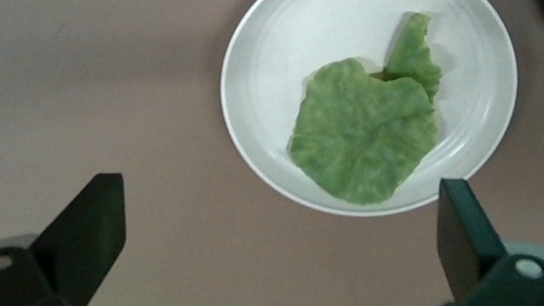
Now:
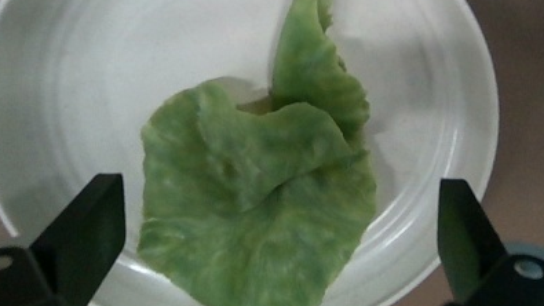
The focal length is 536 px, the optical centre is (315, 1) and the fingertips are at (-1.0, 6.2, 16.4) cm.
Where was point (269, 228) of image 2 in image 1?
[367, 148]
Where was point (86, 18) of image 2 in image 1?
[285, 15]
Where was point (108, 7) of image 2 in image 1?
[299, 10]
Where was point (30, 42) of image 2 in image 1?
[255, 26]
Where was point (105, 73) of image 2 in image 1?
[289, 47]
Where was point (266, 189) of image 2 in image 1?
[377, 124]
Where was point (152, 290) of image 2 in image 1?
[294, 175]
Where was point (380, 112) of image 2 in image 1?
[445, 87]
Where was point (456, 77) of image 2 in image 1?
[493, 73]
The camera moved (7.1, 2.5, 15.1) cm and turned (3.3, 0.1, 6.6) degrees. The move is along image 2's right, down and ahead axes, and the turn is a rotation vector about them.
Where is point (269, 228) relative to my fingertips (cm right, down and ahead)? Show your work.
In image 1: (367, 148)
Lens distortion: small
With the camera's turn undone = (367, 148) rotated by (-3.3, -0.1, -6.6) degrees = (386, 175)
Parallax in x = 386 - 269 = 117 px
Pixels from centre = 386 - 315 = 71 px
Depth = (focal length * move right - pixels from centre * move ahead) / parallax = (536 * 7.1 - 71 * 15.1) / 117 = (3805.6 - 1072.1) / 117 = 2733.5 / 117 = 23.4 cm
Right of the camera = (x - centre x) * depth / focal length = (269 - 315) * 23.4 / 536 = -2.0 cm
Down from the camera = (y - centre y) * depth / focal length = (228 - 1) * 23.4 / 536 = 9.9 cm
From the fingertips = (right, down, depth) - fingertips = (-2.0, 9.9, 23.4) - (-1.0, 6.2, 16.4) = (-1.0, 3.7, 7.0) cm
If I closed now, would that point be between the fingertips? no
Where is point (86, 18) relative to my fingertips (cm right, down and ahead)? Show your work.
In image 1: (285, 15)
Lens distortion: small
With the camera's turn undone = (285, 15) rotated by (-3.3, -0.1, -6.6) degrees = (288, 49)
Parallax in x = 288 - 86 = 202 px
Pixels from centre = 288 - 315 = -27 px
Depth = (focal length * move right - pixels from centre * move ahead) / parallax = (536 * 7.1 - (-27) * 15.1) / 202 = (3805.6 - (-407.7)) / 202 = 4213.3 / 202 = 20.9 cm
Right of the camera = (x - centre x) * depth / focal length = (86 - 315) * 20.9 / 536 = -8.9 cm
Down from the camera = (y - centre y) * depth / focal length = (18 - 1) * 20.9 / 536 = 0.7 cm
From the fingertips = (right, down, depth) - fingertips = (-8.9, 0.7, 20.9) - (-1.0, 6.2, 16.4) = (-7.9, -5.5, 4.5) cm
If I closed now, would that point be between the fingertips? no
